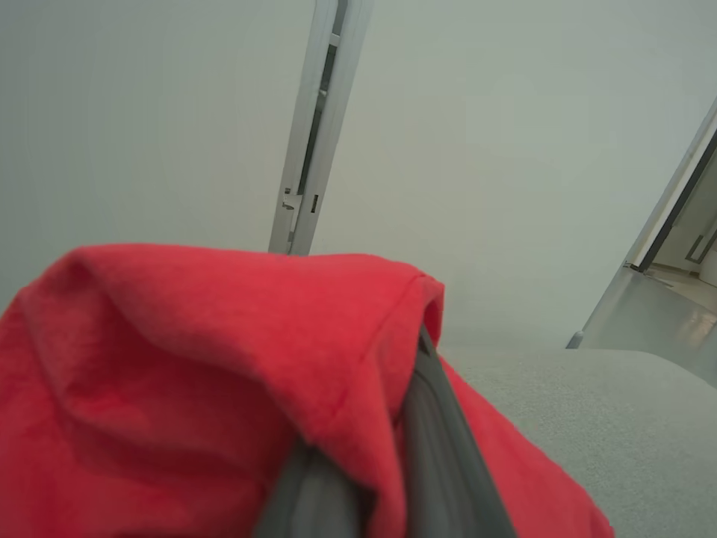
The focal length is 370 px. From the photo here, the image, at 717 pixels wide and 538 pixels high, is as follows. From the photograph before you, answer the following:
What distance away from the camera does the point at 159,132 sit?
21.91 inches

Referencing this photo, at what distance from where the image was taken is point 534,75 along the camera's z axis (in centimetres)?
69.4

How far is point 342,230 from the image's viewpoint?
736 mm

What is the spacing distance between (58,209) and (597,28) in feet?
3.33

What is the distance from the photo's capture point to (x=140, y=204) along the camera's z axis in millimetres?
596

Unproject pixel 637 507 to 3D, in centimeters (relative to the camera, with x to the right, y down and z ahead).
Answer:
(29.7, 25.4, 36.7)

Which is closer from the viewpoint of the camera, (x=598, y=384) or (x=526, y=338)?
(x=598, y=384)

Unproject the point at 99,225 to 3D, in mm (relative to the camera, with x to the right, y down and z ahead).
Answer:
(-416, -70, 591)

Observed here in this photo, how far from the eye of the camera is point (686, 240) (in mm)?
3672

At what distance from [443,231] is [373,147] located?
0.26 meters

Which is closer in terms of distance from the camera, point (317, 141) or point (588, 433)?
point (588, 433)

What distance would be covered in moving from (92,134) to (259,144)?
237 millimetres

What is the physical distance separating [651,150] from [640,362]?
0.56 meters

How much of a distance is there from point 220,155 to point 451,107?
0.42 meters

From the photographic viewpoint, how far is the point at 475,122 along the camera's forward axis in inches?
27.81

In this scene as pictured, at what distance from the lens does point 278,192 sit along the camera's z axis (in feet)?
2.17

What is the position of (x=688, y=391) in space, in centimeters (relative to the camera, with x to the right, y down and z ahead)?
(63.4, 23.5, 66.0)

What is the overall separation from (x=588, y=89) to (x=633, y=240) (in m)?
0.52

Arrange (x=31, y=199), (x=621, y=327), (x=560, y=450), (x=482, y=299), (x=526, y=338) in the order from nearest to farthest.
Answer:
(x=560, y=450)
(x=31, y=199)
(x=482, y=299)
(x=526, y=338)
(x=621, y=327)

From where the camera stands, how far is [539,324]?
1.10 metres

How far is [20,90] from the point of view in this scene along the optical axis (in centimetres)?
47.8

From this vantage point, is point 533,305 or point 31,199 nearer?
point 31,199

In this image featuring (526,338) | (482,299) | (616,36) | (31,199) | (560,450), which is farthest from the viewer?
(526,338)
